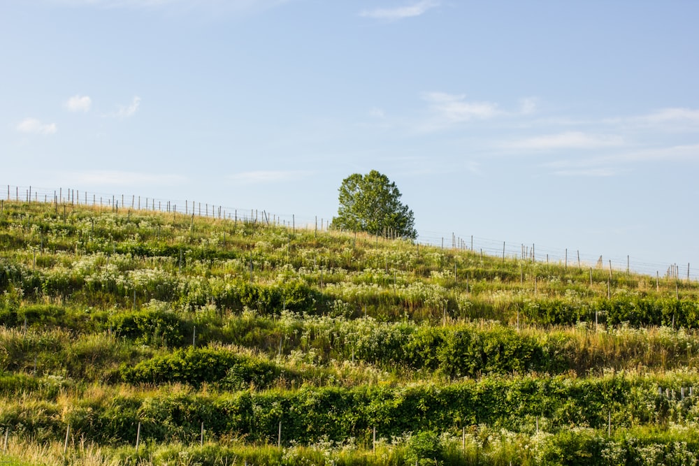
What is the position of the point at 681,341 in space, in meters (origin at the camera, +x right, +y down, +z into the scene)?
(14.83, 4.84, 28.62)

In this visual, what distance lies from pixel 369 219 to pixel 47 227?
35876 mm

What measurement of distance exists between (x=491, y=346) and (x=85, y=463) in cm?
1687

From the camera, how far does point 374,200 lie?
71.5 metres

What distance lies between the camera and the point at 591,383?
2261 centimetres

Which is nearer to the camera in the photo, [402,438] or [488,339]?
[402,438]

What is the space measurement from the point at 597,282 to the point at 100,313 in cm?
3181

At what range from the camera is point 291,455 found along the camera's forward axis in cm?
1734

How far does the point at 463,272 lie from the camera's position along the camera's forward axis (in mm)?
41781

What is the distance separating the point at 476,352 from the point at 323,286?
11.5 meters

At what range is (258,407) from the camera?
20.7 m

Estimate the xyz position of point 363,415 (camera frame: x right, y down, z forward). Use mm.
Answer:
(473, 6022, 21172)

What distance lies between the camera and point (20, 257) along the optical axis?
34062mm

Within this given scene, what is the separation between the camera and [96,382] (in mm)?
22094

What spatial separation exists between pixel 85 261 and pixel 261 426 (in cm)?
1795

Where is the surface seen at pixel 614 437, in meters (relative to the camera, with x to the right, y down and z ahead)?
(7.72, 5.96, 18.66)

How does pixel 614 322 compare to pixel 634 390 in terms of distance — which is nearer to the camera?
pixel 634 390

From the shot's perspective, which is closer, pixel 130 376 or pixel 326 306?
pixel 130 376

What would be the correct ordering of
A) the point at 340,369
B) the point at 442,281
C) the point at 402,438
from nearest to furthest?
the point at 402,438 → the point at 340,369 → the point at 442,281

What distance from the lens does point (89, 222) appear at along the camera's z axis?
4438 cm

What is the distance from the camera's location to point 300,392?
850 inches

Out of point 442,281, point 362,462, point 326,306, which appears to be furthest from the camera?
point 442,281

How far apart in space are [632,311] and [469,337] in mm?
11489
